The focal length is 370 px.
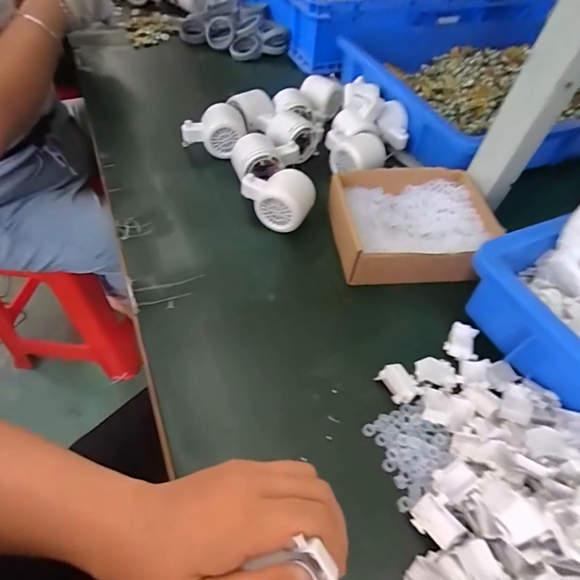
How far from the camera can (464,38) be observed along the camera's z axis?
0.782m

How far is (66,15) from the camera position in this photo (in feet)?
1.707

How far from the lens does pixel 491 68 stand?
0.655m

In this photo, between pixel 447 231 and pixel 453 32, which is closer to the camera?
pixel 447 231

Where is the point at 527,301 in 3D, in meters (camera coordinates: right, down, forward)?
(0.206, 0.010, 0.324)

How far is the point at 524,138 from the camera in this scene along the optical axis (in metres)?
0.384

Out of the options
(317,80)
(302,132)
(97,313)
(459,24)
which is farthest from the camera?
(97,313)

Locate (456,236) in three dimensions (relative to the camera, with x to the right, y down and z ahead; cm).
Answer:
(18.9, -6.1, 42.3)

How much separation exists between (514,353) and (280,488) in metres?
0.244

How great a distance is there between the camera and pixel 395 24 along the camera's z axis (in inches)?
27.86

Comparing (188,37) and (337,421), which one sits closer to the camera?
(337,421)

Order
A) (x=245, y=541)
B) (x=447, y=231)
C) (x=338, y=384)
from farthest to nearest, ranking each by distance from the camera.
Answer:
(x=447, y=231), (x=338, y=384), (x=245, y=541)

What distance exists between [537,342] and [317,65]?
0.625 meters

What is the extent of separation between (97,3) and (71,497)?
25.27 inches

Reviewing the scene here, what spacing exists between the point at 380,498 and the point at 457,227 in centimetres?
30.0

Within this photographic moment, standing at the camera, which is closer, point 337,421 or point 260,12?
point 337,421

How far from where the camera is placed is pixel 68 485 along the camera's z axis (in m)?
0.245

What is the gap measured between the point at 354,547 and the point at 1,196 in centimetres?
72.3

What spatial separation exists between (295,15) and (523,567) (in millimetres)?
857

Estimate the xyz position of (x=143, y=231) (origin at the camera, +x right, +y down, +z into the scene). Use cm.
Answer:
(-16.8, -6.7, 42.5)

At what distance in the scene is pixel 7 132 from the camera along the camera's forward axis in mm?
480

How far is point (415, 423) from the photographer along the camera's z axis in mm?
309

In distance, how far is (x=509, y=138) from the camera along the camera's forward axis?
39.4 cm
